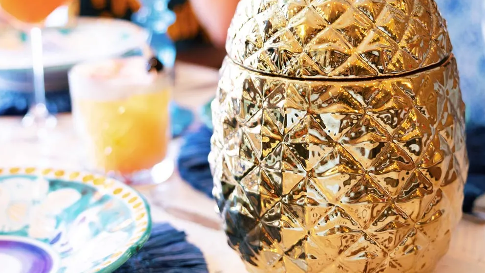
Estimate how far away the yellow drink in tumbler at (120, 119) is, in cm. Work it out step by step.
Endpoints: (127, 57), (127, 181)
Real span ≈ 15.1 cm
Apparent span = 181 - 57 = 124 px
Focal length ≈ 620 px
Depth = focal length · real span / apparent span = 620 · 15.1 / 124 = 75.5 cm
